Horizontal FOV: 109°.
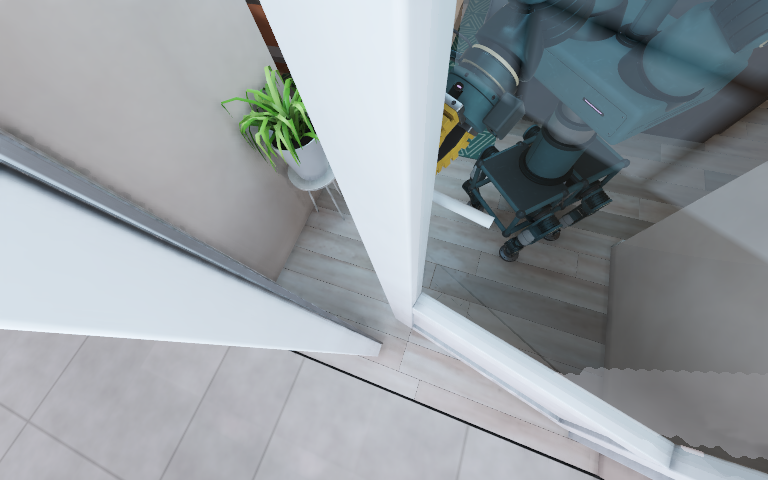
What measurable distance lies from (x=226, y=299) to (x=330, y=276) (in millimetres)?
1297

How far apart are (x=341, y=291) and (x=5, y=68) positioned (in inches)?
48.14

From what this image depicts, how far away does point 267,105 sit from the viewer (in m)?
1.043

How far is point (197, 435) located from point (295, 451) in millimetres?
475

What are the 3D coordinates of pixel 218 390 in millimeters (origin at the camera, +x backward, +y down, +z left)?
(-1337, 729, 802)

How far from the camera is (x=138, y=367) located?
1.418 m

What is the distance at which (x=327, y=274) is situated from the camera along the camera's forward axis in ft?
4.975

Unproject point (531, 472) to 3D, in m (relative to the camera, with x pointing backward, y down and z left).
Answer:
(-1.104, 0.930, -0.590)

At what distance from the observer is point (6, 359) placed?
1503 millimetres

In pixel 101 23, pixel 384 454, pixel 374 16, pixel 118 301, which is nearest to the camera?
pixel 374 16

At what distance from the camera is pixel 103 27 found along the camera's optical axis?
0.599 meters

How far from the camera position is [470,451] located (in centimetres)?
115.0

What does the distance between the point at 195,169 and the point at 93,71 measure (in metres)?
0.322

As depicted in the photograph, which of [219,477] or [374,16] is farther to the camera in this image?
[219,477]

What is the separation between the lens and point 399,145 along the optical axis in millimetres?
194

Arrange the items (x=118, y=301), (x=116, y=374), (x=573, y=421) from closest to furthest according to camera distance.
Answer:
1. (x=118, y=301)
2. (x=573, y=421)
3. (x=116, y=374)

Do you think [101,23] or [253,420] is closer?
[101,23]

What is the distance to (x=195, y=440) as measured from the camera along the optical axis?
1.263 metres

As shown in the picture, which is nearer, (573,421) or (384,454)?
(573,421)

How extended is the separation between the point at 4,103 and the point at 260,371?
4.055 feet

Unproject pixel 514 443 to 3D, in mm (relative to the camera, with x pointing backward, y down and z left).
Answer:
(-1155, 851, -546)

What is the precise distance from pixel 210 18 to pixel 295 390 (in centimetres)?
144.9

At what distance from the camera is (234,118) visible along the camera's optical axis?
38.54 inches
